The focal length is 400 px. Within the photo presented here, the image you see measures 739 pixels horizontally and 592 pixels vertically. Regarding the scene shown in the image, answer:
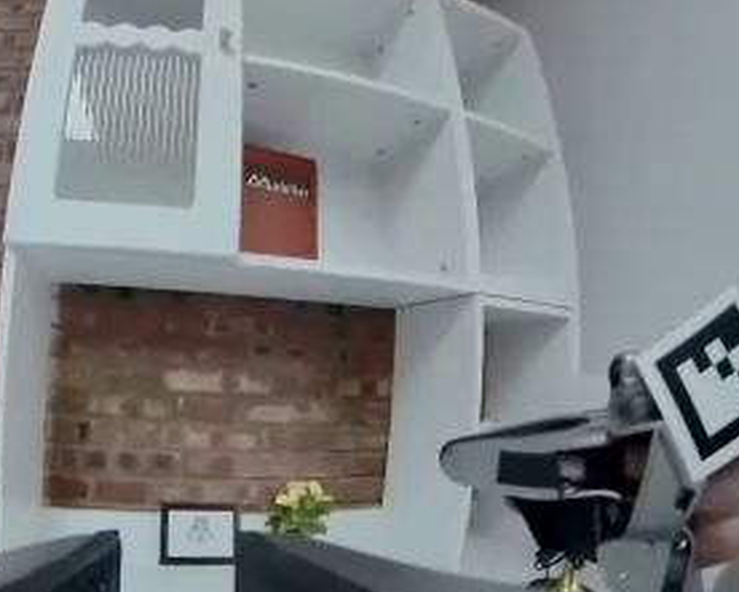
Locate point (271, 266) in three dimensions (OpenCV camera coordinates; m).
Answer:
(-0.126, -0.041, 0.537)

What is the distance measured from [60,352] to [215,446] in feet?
1.215

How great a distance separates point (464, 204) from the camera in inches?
29.21

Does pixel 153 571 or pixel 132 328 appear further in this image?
pixel 132 328

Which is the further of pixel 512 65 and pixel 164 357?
pixel 512 65

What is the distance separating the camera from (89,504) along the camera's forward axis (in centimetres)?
58.9

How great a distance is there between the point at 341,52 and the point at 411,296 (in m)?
0.615

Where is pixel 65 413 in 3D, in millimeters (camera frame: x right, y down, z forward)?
(-551, 226, 589)

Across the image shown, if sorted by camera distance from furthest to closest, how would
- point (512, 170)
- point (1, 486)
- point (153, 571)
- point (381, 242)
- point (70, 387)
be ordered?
point (512, 170) → point (381, 242) → point (70, 387) → point (153, 571) → point (1, 486)

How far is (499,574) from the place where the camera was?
2.472 ft

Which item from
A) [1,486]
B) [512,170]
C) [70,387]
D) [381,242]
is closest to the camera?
[1,486]

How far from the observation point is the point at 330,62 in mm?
921

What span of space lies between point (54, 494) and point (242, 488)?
390 mm

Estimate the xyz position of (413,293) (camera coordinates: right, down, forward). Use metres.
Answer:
(0.076, -0.005, 0.751)

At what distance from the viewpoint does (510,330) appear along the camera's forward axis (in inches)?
39.46

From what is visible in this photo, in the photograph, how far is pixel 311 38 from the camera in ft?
2.940

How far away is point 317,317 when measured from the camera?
89.5 centimetres

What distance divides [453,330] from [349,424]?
325 millimetres

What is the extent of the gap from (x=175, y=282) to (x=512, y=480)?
57.5 centimetres

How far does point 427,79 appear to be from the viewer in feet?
2.702

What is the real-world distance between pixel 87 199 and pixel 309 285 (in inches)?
14.56

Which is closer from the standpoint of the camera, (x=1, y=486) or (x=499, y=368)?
(x=1, y=486)

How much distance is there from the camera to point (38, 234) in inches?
14.38
